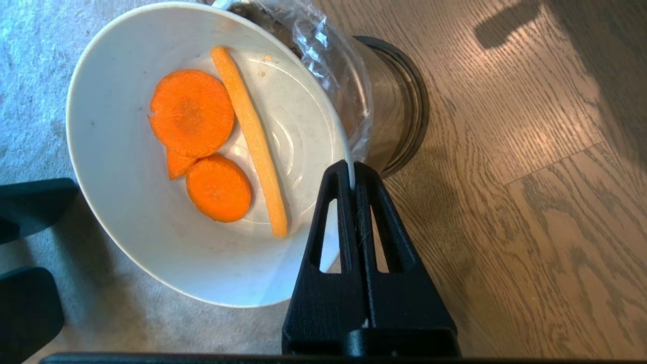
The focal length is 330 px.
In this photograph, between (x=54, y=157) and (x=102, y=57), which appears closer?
(x=102, y=57)

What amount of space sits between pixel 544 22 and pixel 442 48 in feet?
0.416

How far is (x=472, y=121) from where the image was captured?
47.7 centimetres

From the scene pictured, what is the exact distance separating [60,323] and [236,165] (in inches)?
49.09

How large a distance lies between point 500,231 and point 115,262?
0.902 metres

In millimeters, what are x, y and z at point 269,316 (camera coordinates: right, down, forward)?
(-121, 287, 699)

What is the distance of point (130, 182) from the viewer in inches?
5.98

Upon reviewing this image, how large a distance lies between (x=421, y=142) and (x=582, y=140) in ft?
0.688

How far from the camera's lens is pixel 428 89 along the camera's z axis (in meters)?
0.489

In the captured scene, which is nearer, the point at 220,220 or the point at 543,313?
the point at 220,220

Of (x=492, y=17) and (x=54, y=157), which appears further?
(x=54, y=157)

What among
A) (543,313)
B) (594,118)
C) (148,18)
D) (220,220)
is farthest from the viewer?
(543,313)

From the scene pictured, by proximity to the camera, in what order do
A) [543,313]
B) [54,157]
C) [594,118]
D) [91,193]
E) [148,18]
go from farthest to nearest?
1. [54,157]
2. [543,313]
3. [594,118]
4. [91,193]
5. [148,18]

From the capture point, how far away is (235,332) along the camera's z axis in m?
0.747

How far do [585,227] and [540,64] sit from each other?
236 mm

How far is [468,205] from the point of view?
1.657 ft

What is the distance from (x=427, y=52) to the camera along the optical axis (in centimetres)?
47.9

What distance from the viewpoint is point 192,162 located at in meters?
0.162

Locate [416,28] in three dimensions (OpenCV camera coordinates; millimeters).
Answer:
(133, -229, 477)

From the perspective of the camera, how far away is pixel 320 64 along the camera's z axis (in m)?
0.213

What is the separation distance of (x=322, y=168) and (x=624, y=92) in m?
0.469

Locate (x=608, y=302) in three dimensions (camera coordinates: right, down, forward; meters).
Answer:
(0.407, 0.172, 0.464)

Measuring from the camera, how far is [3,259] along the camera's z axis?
1.062 m
